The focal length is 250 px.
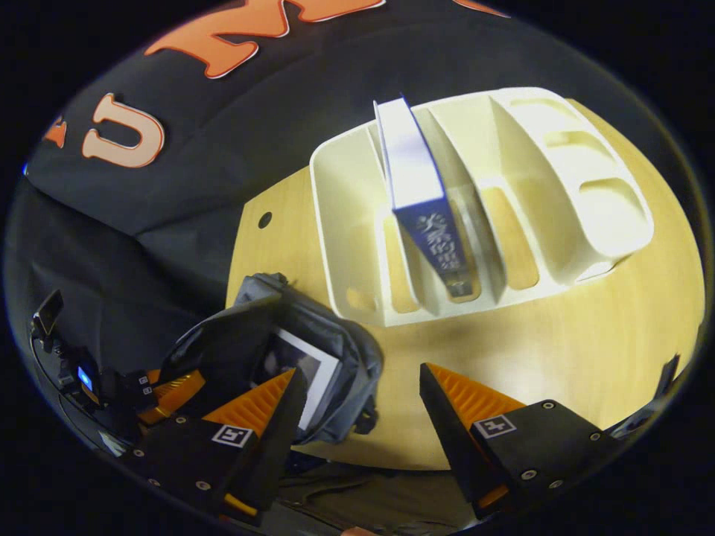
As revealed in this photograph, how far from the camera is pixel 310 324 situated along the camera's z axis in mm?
393

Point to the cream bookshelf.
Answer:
(566, 187)

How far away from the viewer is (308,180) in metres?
0.592

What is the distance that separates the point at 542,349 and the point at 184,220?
41.33 inches

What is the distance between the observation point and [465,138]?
0.249 m

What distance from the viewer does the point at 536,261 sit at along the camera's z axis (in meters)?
0.255

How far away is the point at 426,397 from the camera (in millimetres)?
116

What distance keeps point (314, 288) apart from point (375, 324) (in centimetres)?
16.8

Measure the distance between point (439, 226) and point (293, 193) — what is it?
22.18 inches

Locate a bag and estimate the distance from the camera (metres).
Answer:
[350, 357], 0.324 metres

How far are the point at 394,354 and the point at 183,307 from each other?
907 millimetres

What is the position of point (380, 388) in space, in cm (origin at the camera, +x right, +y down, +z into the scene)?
(3.6, 20.2, 31.0)

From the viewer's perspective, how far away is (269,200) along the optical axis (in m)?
0.660

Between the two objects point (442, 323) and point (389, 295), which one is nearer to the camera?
point (442, 323)

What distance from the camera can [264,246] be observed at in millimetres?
586

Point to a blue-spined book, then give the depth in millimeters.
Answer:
(421, 201), 107 millimeters

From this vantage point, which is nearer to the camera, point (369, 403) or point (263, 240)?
point (369, 403)

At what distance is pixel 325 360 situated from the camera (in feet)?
1.146

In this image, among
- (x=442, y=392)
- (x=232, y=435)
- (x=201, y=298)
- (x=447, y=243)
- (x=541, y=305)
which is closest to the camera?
(x=232, y=435)

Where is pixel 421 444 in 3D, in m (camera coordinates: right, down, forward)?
(0.096, 0.286, 0.242)
